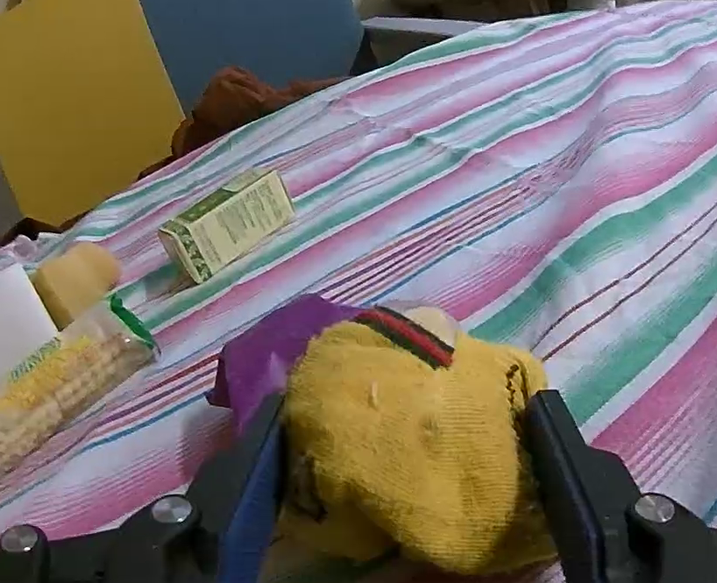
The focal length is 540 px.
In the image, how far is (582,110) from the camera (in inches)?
11.43

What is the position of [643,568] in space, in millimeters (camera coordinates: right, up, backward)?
(39, -40, -62)

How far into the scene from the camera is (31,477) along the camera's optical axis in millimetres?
182

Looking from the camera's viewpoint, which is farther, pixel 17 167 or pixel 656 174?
pixel 17 167

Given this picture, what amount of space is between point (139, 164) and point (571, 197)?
87.4 centimetres

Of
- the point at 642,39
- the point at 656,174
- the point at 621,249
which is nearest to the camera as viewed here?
the point at 621,249

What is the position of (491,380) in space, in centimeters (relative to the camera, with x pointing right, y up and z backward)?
(2.6, -1.8, -10.3)

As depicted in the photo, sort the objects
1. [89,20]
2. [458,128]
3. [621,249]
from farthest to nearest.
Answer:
[89,20], [458,128], [621,249]

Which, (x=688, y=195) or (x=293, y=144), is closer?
(x=688, y=195)

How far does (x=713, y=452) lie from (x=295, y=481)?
94 millimetres

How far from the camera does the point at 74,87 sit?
84.2cm

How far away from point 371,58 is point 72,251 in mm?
804

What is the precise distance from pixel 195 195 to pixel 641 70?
0.332 m

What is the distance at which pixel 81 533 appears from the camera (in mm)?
150

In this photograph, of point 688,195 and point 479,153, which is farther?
point 479,153

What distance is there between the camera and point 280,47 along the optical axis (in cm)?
90.6

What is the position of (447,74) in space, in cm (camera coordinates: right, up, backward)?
(7.3, 18.2, -42.2)

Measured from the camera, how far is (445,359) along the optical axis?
104mm

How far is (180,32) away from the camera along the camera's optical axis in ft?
2.819

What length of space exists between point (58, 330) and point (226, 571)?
0.792 feet

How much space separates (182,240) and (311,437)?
194mm

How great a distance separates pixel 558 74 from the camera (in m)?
0.358

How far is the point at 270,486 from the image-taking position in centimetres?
9.4
